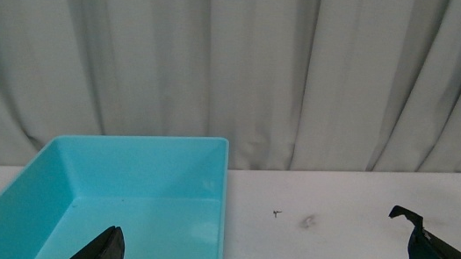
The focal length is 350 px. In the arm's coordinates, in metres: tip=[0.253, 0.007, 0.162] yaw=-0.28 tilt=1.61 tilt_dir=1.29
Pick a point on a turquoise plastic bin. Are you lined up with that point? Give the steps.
Turquoise plastic bin: pixel (146, 202)
Where the gripper would land if it went straight down: below the picture
Error right in the picture ≈ -0.120 m
Error up in the picture ≈ 0.344 m
Picture right, in the arm's axes = (cos(yaw), sin(yaw)) = (cos(-0.28), sin(-0.28)) = (0.961, -0.276)
Picture up, in the arm's axes = (-sin(yaw), cos(yaw)) = (0.276, 0.961)
Move = error right * picture right + error up * picture up = -0.120 * (0.961, -0.276) + 0.344 * (0.276, 0.961) = (-0.020, 0.364) m
New position = tip + move = (0.253, 0.007) + (-0.020, 0.364) = (0.233, 0.371) m
Length of the move = sqrt((-0.020)^2 + 0.364^2) = 0.365 m
Lined up (within 0.02 m)? 0.365 >= 0.02, so no
